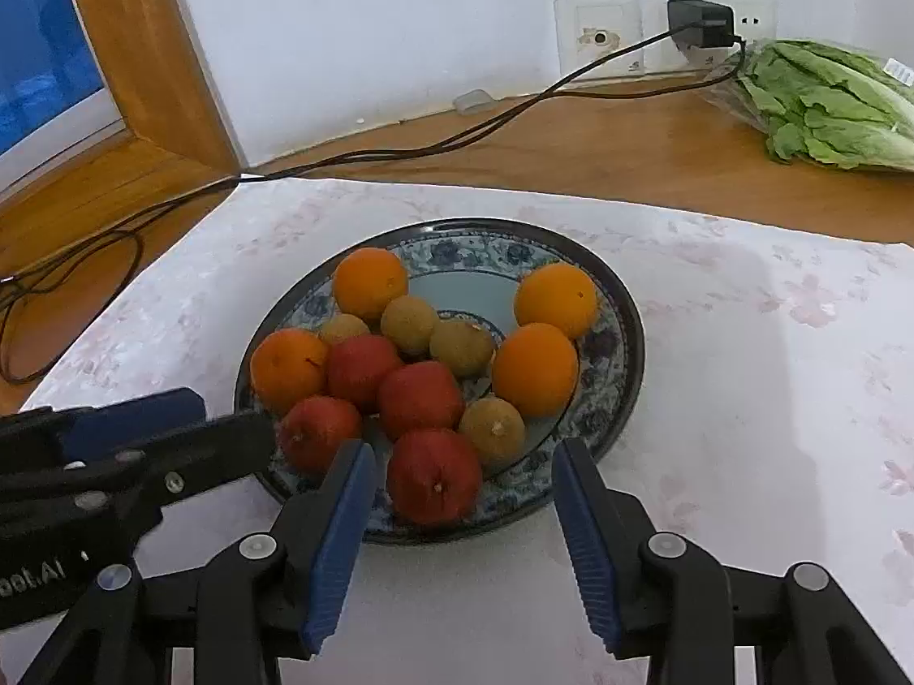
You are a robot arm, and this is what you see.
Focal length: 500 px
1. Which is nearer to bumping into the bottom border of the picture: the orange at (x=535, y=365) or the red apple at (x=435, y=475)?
the red apple
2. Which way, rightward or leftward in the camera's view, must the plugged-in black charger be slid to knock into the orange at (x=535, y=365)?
leftward
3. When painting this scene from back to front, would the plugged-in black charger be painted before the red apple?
yes
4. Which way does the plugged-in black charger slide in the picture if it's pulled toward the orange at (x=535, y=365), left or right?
left
